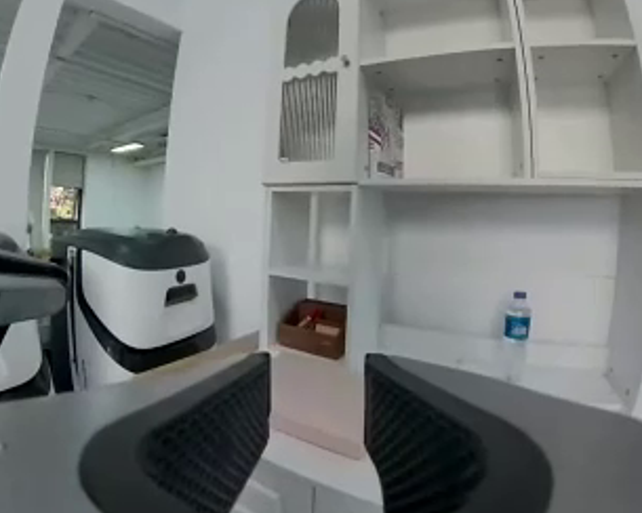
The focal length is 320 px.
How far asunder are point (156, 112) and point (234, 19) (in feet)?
9.378

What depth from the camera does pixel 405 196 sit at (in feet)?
3.257

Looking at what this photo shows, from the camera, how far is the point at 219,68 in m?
1.475

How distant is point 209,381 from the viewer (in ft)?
0.304

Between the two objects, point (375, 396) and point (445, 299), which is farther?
point (445, 299)

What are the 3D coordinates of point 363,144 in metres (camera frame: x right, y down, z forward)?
(0.109, -0.287, 0.776)

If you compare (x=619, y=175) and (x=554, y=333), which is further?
(x=554, y=333)

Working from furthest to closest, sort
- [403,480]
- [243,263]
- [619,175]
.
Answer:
[243,263]
[619,175]
[403,480]

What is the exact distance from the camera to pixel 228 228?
1.504 metres

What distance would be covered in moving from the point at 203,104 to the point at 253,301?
1096 mm

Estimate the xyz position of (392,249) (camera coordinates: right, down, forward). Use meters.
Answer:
(0.234, -0.021, 1.034)

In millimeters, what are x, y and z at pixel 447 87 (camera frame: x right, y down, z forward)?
(377, -491, 816)

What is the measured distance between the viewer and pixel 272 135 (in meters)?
0.867

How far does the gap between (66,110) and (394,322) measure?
4878 mm

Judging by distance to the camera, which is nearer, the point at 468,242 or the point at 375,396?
the point at 375,396

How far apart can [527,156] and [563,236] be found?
1.131 feet

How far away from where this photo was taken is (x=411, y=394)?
0.088 metres

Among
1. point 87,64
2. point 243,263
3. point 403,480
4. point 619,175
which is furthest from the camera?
point 87,64

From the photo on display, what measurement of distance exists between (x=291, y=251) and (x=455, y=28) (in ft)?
2.941

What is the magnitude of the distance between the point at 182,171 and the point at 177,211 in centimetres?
23.1

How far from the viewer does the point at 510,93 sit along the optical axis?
0.718 m

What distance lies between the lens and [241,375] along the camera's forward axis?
10.2cm

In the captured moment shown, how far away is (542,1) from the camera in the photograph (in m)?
0.657
